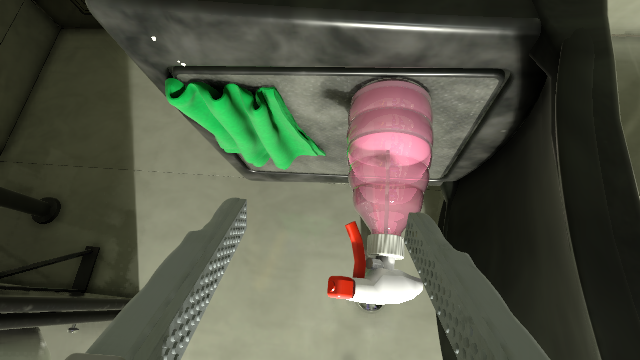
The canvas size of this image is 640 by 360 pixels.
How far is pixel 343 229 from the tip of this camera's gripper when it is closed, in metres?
0.50

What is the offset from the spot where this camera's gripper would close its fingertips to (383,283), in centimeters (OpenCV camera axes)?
(4.9, 6.5, 10.4)

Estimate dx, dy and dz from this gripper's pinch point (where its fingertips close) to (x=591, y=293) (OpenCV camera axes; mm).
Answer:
(137, 38, 2)

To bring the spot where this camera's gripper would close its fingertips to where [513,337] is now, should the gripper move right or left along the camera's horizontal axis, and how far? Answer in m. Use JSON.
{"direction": "right", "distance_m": 0.048}

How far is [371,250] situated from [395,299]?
44 mm

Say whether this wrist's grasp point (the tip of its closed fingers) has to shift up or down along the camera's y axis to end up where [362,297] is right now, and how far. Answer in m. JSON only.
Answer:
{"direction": "down", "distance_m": 0.072}

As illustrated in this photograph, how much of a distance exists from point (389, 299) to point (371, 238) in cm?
5.2

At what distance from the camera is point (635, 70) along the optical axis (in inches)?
28.62

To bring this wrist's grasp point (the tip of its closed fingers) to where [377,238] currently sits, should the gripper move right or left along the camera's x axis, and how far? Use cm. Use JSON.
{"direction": "right", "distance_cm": 4.7}

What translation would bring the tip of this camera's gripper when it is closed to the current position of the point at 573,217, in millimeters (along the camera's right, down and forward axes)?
(140, 1, 17)

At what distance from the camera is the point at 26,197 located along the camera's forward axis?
2.141ft

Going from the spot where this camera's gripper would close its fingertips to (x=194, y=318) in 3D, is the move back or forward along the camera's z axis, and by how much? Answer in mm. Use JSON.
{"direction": "back", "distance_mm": 68}

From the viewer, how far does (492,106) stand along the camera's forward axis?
0.35 m

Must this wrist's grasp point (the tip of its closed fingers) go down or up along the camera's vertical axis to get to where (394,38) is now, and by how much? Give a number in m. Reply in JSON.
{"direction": "up", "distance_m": 0.137}

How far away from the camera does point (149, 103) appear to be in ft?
2.65

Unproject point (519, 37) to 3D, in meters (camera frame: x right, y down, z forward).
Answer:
(0.155, -0.111, 0.255)

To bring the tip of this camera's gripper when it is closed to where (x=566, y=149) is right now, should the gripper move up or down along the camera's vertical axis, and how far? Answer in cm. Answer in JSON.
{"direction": "up", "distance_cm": 3.9}

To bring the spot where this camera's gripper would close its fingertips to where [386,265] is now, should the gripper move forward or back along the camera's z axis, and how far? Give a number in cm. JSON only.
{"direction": "forward", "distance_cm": 11.5}

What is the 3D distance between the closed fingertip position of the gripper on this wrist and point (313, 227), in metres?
0.50

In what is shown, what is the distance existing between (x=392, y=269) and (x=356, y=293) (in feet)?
0.15
